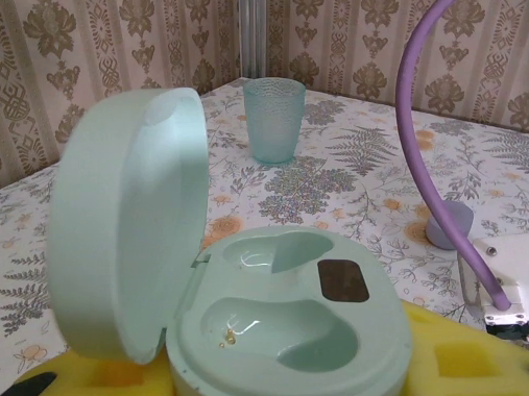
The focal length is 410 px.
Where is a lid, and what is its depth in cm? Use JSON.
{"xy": [112, 313], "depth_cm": 4.7}
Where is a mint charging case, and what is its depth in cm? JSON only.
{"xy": [282, 326], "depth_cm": 6.9}
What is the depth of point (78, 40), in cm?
52.6
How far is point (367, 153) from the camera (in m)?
0.570
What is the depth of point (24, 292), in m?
0.334
